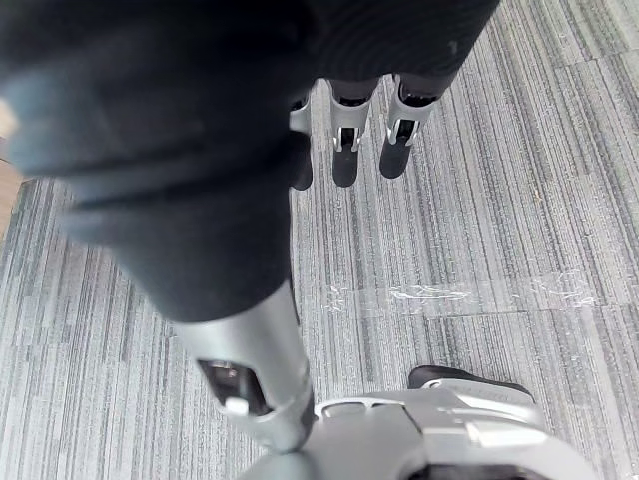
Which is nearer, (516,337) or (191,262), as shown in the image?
(191,262)

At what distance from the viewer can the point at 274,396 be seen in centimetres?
6.8

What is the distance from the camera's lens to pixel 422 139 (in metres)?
0.61

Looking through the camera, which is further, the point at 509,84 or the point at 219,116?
the point at 509,84

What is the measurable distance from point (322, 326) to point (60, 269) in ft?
3.13

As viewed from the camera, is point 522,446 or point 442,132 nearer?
point 522,446

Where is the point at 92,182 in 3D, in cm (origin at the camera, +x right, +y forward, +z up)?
(-2.9, 4.0, 0.9)

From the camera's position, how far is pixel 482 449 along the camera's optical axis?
104 mm

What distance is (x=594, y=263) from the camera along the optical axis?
0.47 metres

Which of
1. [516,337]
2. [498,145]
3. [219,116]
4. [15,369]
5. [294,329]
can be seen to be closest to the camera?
[219,116]

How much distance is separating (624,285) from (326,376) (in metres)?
0.50

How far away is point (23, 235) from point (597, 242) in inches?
61.44

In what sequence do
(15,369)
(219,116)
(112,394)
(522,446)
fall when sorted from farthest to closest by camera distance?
(15,369), (112,394), (522,446), (219,116)

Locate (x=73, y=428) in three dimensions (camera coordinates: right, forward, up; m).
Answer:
(-0.638, 0.805, -0.476)

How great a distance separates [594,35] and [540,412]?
2.193 ft

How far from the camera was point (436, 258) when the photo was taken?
0.55m

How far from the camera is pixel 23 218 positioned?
1040mm

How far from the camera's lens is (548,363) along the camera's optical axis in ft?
1.51

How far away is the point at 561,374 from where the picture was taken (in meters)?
0.45

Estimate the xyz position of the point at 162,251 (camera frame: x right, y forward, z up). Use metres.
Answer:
(-0.022, 0.045, 0.000)

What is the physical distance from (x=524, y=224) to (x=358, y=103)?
20.01 inches

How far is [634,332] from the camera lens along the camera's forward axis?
429 mm

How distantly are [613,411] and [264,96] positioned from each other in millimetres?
625
